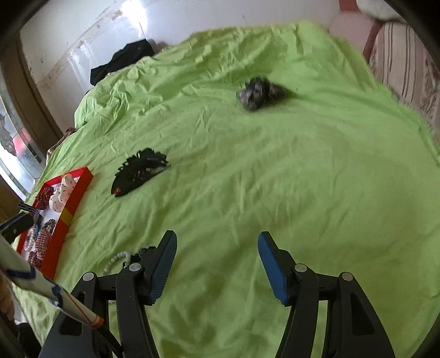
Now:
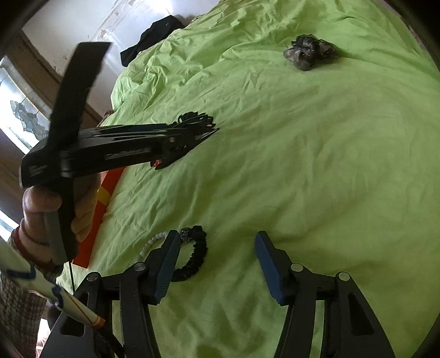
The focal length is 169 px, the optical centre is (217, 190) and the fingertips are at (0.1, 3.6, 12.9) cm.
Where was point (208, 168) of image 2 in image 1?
[160, 199]
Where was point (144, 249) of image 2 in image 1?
[108, 267]
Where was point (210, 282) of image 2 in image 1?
[166, 290]
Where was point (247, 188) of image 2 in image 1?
[192, 217]
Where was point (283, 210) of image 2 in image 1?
[219, 235]
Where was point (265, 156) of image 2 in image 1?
[207, 190]
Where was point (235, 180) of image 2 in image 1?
[182, 210]
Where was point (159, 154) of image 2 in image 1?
[118, 182]
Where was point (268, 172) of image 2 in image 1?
[208, 203]
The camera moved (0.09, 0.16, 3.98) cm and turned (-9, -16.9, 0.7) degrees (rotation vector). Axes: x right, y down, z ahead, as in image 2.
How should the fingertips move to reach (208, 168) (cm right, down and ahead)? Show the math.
Same point in image 1: (160, 199)
Lens distortion: small
Without the rotation = (160, 199) rotated by (9, 16.9, -0.7) degrees = (212, 173)
Shift in y = 173 - 168 = 5 px, too small to triangulate
Depth by eye ≈ 17.8 cm
Right of the camera = (x - centre x) × depth / focal length = (208 - 217) × 17.8 / 169 = -0.9 cm
Down from the camera = (y - centre y) × depth / focal length = (168 - 190) × 17.8 / 169 = -2.3 cm
Offset = (right, down, depth) - fingertips = (-0.9, -2.3, 17.8) - (0.1, 3.6, 12.9) = (-1.0, -5.9, 4.9) cm
Would closing now pinch that exact spot? no
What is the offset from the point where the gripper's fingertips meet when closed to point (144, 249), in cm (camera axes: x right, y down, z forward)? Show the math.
Same point in image 1: (108, 267)
Lens distortion: too large to triangulate
Depth by eye ≈ 16.5 cm
Right of the camera ≈ -7.9 cm
Down from the camera ≈ 6.5 cm
Offset = (right, down, depth) - fingertips = (-7.9, 6.5, 16.5) - (0.1, 3.6, 12.9) = (-8.0, 2.9, 3.6) cm
Would closing now pinch that exact spot? no
